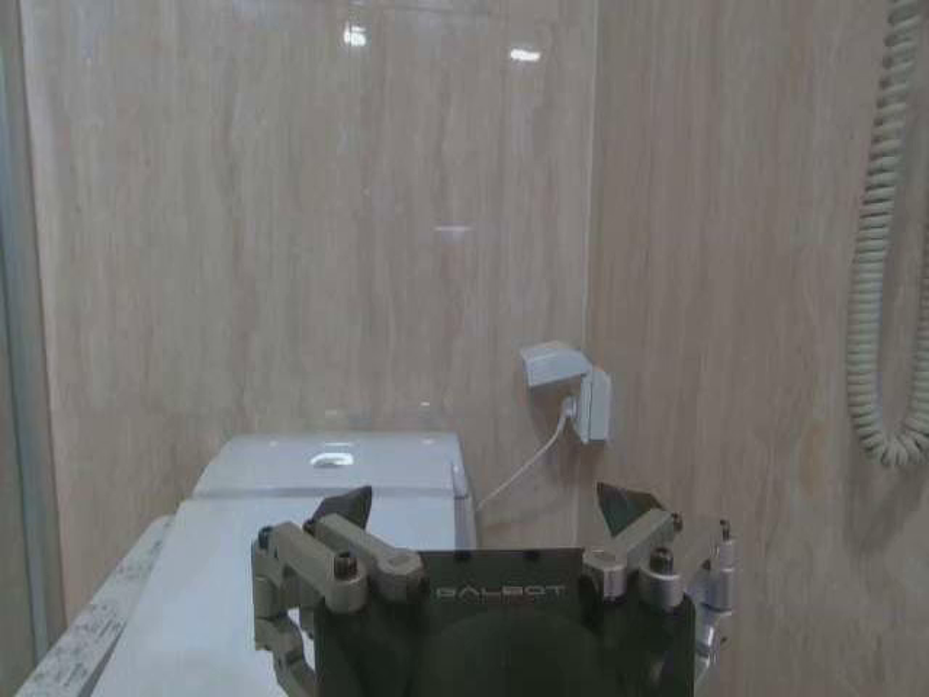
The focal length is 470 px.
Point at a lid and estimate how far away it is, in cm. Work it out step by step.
Pixel: (314, 463)
Edges: (209, 467), (461, 460)
Size in the image = √((461 - 209)² + (467 - 460)²) = 252 px
True size ≈ 39.1 cm
Depth = focal length · true size / size in the image = 470 · 39.1 / 252 = 72.9 cm
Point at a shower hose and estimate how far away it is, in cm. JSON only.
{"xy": [905, 449], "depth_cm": 31.3}
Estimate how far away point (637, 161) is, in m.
0.762
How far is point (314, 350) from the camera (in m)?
0.947
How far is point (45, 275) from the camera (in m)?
0.887
